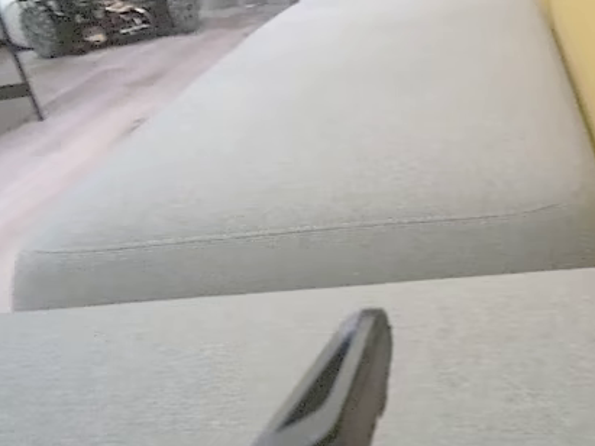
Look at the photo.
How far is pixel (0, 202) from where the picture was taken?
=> About 190.8 cm.
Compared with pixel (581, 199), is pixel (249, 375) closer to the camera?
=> yes
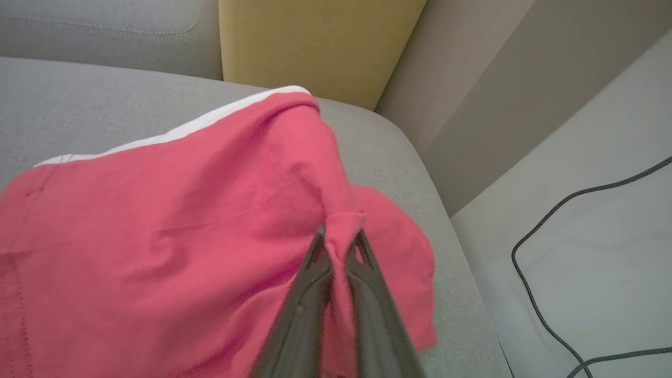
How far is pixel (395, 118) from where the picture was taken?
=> About 50.0 cm.
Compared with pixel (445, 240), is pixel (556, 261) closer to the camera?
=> no
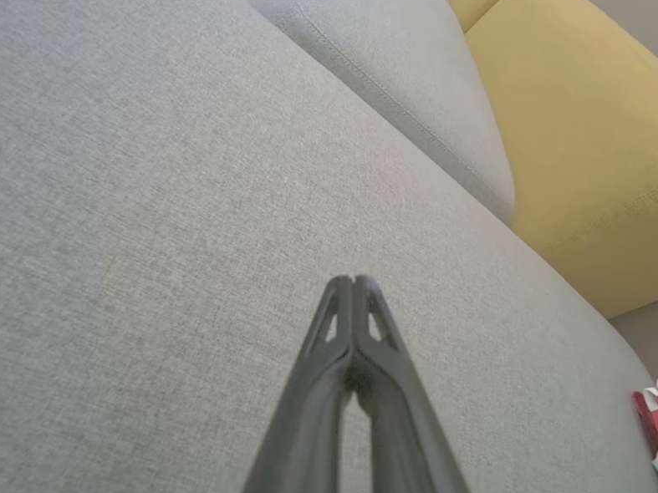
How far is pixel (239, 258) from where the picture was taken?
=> About 20.2 cm.
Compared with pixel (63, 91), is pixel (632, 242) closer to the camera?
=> no
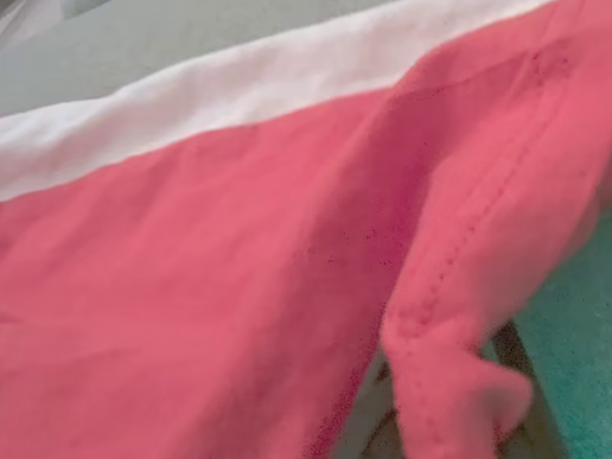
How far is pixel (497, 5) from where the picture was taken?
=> About 15.1 cm.
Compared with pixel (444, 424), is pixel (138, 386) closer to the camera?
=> no
